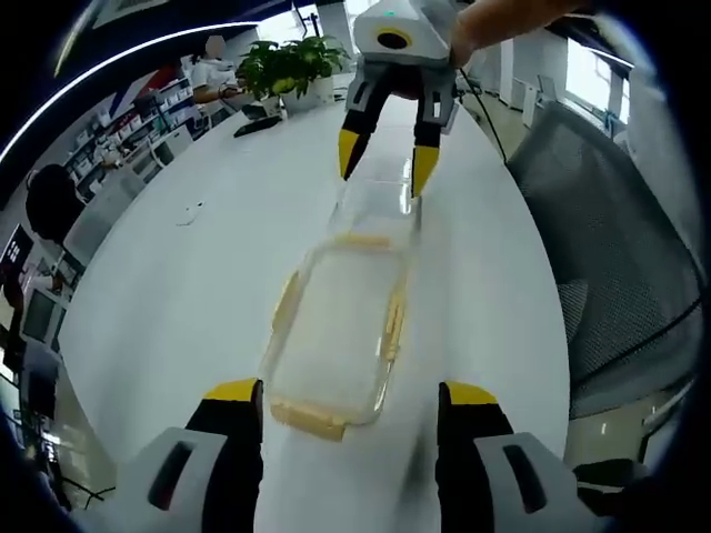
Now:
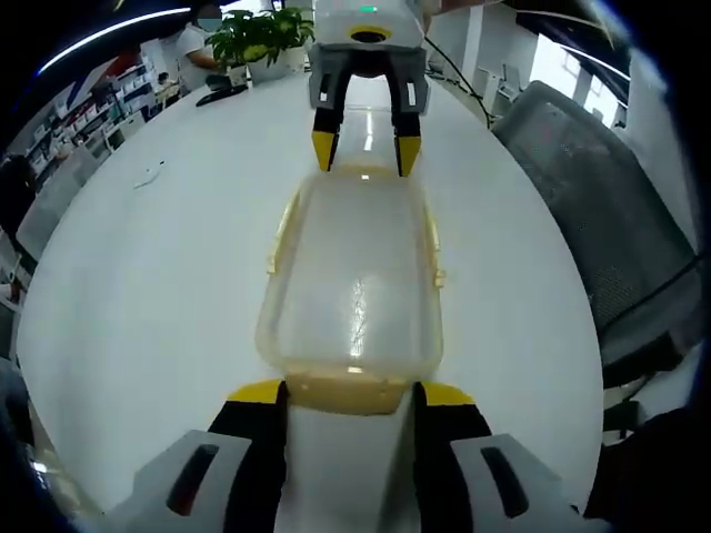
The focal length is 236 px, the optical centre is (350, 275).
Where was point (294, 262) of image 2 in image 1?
[292, 321]
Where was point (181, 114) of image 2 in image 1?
[220, 145]
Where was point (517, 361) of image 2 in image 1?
hidden
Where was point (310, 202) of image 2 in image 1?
[311, 268]
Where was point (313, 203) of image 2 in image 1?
[313, 270]
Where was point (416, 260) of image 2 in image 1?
[383, 328]
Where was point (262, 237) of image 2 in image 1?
[272, 296]
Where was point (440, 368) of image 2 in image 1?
[381, 416]
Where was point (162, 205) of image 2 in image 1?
[200, 251]
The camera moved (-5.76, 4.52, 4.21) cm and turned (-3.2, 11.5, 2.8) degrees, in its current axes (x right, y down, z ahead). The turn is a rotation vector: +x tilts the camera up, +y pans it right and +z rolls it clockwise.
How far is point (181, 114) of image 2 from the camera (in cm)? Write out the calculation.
Same point in image 1: (220, 145)
Lens distortion: too large to triangulate
Depth ≈ 45.4 cm
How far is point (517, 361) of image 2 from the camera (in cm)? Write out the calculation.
Same point in image 1: hidden, so can't triangulate
Depth ≈ 12.5 cm
